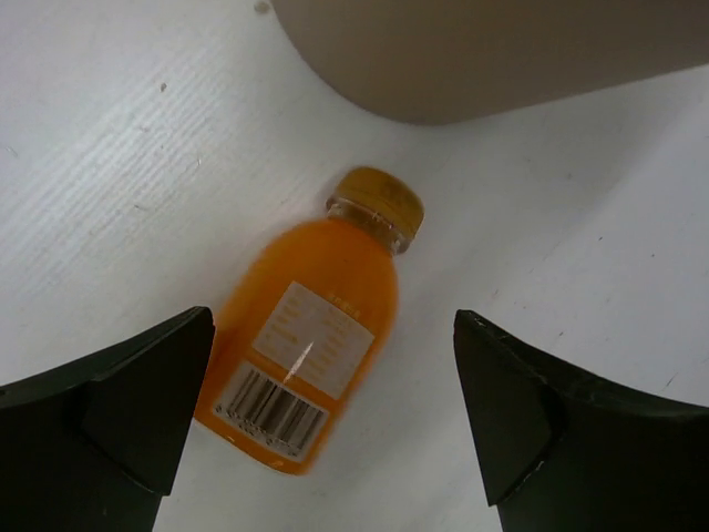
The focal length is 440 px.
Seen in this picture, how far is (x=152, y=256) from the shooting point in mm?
189

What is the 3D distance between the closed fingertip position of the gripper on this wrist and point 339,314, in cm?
1.1

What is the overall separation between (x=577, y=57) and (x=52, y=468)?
146mm

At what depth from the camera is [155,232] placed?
7.38 inches

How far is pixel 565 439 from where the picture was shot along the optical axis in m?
0.072

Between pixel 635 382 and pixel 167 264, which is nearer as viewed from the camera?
pixel 167 264

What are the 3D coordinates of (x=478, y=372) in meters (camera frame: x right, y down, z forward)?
(0.037, 0.029, 0.121)

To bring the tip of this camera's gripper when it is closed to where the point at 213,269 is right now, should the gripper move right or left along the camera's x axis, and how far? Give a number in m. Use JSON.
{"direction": "left", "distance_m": 0.055}

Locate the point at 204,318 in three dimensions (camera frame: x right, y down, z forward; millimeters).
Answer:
(-48, 16, 146)

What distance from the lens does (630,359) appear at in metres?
0.270

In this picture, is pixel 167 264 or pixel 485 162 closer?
pixel 167 264

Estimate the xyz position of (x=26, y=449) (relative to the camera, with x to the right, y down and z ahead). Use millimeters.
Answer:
(-49, 27, 66)

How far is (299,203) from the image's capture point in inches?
7.96

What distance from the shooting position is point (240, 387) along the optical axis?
14.7cm

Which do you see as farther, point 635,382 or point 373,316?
point 635,382

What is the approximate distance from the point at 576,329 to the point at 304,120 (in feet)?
0.641

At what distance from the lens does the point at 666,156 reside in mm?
255

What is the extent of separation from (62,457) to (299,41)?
6.79 inches

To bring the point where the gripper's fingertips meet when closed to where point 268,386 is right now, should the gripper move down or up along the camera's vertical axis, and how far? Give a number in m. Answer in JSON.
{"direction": "down", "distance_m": 0.023}

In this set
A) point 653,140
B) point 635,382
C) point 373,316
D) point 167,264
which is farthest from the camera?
point 635,382

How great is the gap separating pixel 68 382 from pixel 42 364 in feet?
0.415

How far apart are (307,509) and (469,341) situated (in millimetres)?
153

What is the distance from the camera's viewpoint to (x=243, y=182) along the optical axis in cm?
19.4

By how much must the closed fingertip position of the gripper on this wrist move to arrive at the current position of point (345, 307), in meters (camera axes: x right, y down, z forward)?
(0.005, -0.003, 0.012)

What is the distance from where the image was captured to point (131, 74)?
0.579ft

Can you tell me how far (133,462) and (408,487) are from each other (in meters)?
0.182

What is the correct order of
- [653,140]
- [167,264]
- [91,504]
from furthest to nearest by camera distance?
[653,140] > [167,264] > [91,504]
